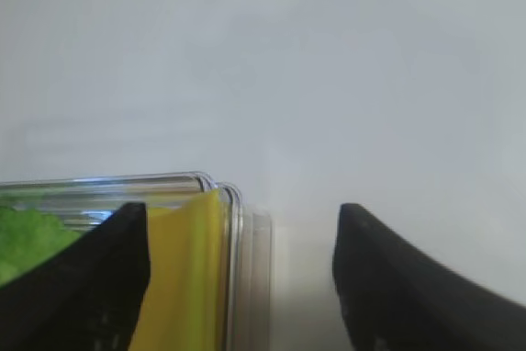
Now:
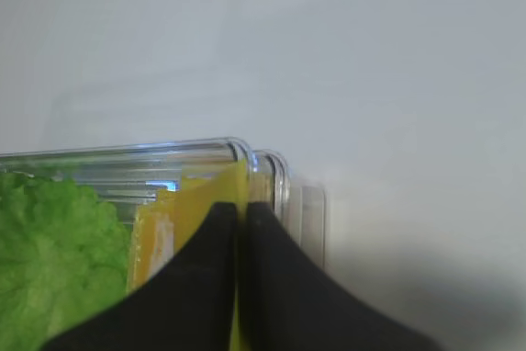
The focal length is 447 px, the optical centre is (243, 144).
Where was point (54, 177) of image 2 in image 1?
[17, 207]
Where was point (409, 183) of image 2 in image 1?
hidden
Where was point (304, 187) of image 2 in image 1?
[254, 215]
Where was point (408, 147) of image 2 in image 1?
[340, 182]
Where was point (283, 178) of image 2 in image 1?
[238, 207]
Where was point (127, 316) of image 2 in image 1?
on the gripper
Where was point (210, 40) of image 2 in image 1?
[170, 83]
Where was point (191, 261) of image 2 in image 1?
on the gripper
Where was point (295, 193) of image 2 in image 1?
[247, 220]
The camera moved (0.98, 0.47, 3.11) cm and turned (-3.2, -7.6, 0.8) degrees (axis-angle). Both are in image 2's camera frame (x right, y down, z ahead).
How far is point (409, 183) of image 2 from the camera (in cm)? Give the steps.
In image 1: hidden, so can't triangulate
Depth by eye ≈ 17.5 cm
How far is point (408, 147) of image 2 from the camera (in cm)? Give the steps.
In image 1: (340, 182)
Lens distortion: small
With the camera's turn undone = (340, 182) rotated by (3.2, 7.6, -0.8) degrees = (404, 156)
Shift in y = 156 - 147 = 9 px, too small to triangulate
Depth by eye ≈ 17.8 cm
